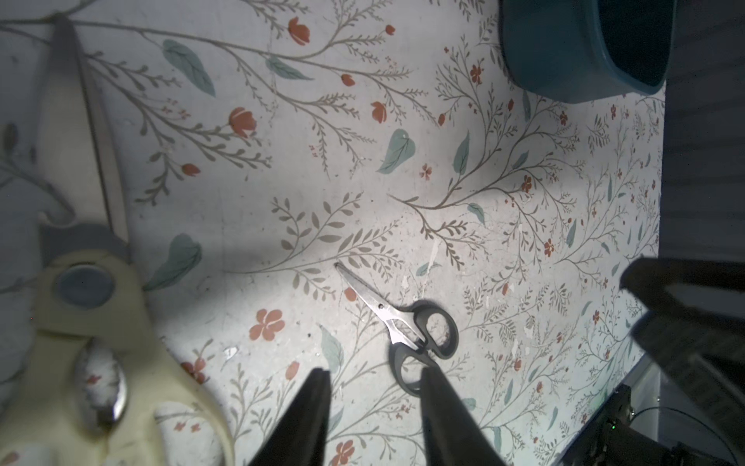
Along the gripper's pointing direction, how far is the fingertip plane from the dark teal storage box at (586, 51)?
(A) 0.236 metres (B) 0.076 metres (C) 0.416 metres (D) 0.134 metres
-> (D)
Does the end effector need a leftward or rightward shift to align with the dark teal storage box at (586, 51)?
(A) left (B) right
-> (B)
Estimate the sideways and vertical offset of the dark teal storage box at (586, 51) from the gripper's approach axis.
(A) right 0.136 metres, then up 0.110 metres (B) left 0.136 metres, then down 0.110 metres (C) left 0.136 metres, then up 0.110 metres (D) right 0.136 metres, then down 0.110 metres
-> (A)
